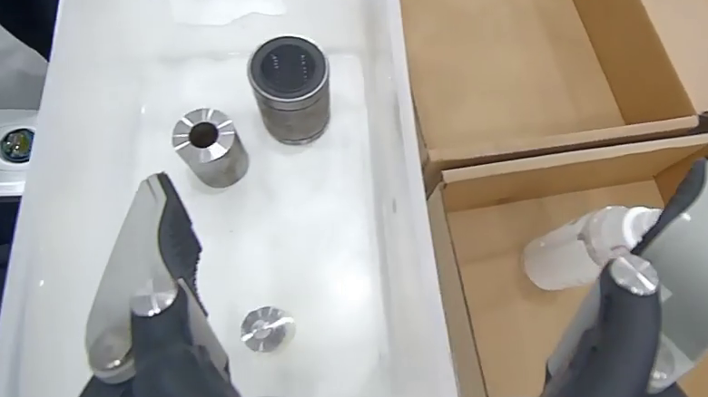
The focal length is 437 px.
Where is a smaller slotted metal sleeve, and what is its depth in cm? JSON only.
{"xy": [211, 148], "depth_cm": 26.9}
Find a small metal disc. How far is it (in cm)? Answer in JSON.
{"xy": [267, 327], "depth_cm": 23.5}
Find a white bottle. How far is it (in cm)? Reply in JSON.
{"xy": [569, 252], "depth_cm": 25.6}
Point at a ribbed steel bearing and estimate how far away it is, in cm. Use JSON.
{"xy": [290, 88], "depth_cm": 27.4}
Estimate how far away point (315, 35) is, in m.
0.347
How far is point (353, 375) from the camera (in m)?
0.276
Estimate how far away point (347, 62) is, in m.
0.364
